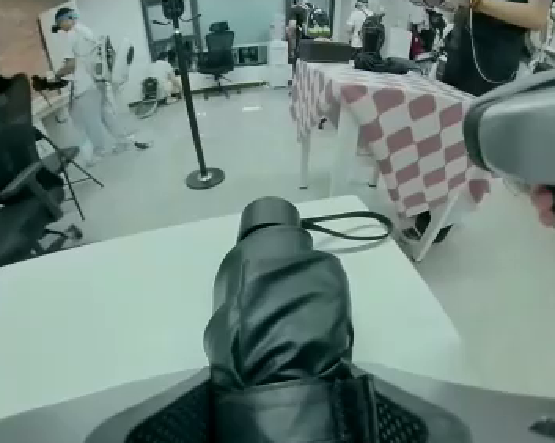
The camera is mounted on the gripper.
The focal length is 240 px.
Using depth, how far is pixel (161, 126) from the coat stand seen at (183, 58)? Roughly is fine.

About 181 cm apart.

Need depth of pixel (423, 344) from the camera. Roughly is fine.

It's roughly 11 cm from the lens.

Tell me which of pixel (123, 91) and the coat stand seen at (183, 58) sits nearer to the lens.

The coat stand seen at (183, 58) is nearer the lens.

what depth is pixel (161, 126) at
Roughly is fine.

About 273 cm from the camera.

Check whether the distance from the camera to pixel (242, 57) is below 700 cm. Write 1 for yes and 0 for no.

1

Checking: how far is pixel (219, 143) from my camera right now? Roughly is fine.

222 cm or so.

